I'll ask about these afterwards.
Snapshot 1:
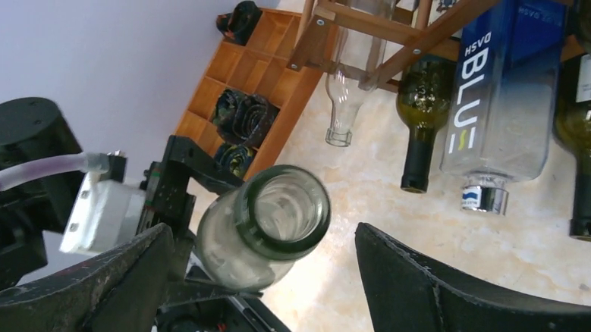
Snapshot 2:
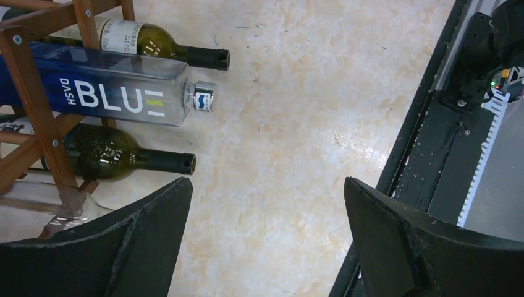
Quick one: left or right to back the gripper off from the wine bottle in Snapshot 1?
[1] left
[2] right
[1]
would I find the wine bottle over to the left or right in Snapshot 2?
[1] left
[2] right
[1]
